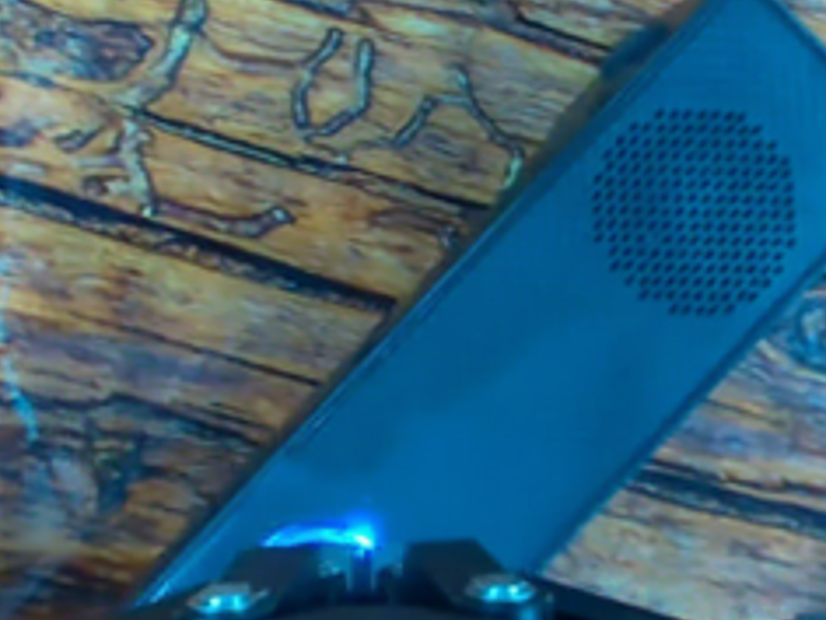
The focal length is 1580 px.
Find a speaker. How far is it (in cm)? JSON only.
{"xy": [722, 162], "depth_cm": 32.9}
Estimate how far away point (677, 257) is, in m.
0.330
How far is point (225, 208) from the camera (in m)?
0.370
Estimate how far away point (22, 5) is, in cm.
35.9
